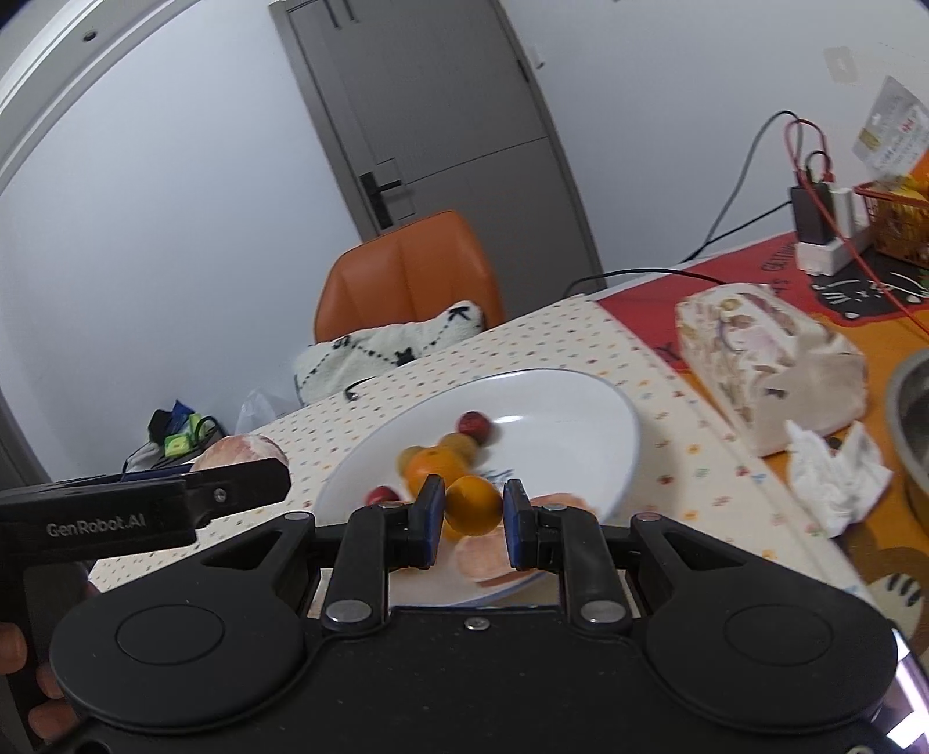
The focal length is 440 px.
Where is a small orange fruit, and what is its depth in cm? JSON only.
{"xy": [472, 501], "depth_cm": 13.4}
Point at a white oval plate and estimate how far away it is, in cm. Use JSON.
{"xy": [566, 430], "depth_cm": 28.3}
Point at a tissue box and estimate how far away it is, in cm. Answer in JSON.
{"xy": [769, 365], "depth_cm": 19.2}
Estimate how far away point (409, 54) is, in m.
1.356
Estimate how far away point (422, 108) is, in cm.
145.8
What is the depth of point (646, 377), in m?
0.319
